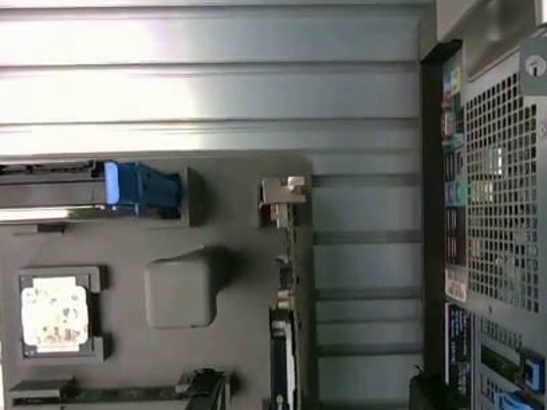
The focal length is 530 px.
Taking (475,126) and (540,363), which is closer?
(540,363)

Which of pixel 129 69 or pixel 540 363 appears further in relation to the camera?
pixel 129 69

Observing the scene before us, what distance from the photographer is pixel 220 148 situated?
372mm

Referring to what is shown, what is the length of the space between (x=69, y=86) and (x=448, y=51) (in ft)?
0.838

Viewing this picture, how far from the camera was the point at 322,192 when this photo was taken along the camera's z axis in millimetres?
370

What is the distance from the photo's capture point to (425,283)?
353 mm

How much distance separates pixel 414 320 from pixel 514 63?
0.190 meters

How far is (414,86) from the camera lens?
36.9 cm

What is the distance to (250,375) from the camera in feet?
1.193

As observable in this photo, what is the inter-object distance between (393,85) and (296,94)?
6.8 cm

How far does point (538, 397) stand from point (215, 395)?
164 mm

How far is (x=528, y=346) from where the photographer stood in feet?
0.768

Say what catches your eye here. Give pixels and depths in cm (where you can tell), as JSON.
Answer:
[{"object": "holder", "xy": [141, 358], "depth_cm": 36.3}, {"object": "gpu", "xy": [283, 366], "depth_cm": 28.7}, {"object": "bracket", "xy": [283, 204]}]

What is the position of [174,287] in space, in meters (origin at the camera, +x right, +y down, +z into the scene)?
(-0.042, 0.035, 0.224)

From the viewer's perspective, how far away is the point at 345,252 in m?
0.369

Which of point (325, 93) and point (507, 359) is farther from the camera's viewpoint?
point (325, 93)

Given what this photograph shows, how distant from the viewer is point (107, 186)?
8.15 inches

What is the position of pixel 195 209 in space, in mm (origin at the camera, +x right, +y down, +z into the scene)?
(-51, 3, 346)
